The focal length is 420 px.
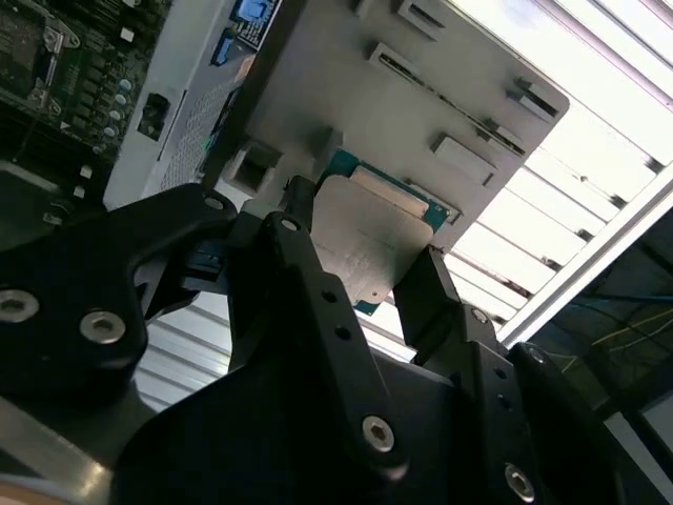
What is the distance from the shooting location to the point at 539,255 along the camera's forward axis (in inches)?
15.69

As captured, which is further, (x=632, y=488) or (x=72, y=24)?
(x=72, y=24)

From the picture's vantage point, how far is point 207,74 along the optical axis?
0.625 feet

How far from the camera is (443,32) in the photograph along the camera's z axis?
0.294 m

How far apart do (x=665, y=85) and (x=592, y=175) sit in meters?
0.081

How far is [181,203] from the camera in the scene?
0.098 m

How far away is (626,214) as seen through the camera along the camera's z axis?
0.375 meters

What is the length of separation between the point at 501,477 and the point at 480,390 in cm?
2.0

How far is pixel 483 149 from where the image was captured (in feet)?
1.120

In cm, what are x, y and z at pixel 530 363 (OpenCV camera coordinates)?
(5.0, 2.9, 10.6)

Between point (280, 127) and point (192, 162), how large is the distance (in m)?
0.082

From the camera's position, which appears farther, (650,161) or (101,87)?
(650,161)

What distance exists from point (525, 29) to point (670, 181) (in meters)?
0.192

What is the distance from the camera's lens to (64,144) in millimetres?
335

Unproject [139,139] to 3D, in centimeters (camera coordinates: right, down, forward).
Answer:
(-8.6, -4.9, 18.2)

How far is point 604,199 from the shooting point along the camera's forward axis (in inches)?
14.58

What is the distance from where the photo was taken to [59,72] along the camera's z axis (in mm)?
308

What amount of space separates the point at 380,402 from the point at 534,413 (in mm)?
56

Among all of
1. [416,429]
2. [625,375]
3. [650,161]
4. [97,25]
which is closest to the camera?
[416,429]

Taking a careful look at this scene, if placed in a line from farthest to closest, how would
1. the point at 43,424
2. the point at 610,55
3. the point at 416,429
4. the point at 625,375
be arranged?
1. the point at 625,375
2. the point at 610,55
3. the point at 416,429
4. the point at 43,424

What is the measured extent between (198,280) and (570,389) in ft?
0.313

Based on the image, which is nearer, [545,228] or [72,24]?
[72,24]

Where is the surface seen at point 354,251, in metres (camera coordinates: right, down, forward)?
(0.007, 0.001, 0.144)
